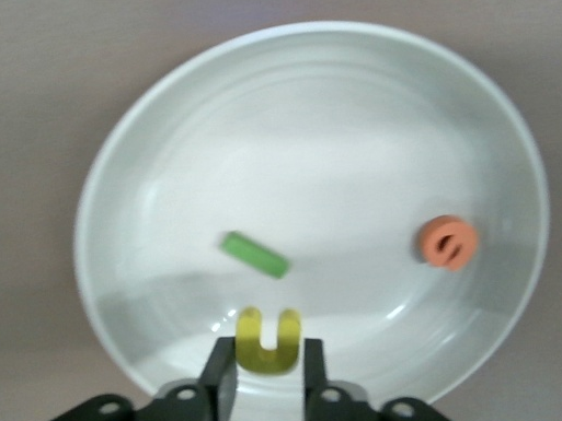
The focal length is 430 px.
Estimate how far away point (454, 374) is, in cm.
21.6
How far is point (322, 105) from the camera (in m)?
0.173
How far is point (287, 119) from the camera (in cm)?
17.5
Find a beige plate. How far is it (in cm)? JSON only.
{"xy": [330, 131], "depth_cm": 17.9}
